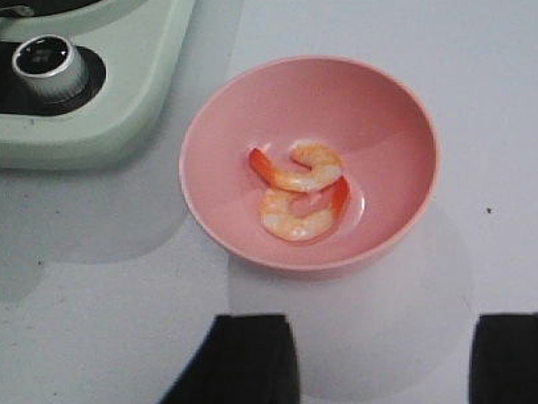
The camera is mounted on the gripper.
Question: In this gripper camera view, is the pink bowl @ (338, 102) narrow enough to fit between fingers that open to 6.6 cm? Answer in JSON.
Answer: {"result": false}

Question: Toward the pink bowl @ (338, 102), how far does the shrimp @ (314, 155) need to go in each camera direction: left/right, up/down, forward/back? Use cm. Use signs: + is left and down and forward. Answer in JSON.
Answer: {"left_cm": -1.4, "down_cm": -3.1, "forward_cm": -0.1}

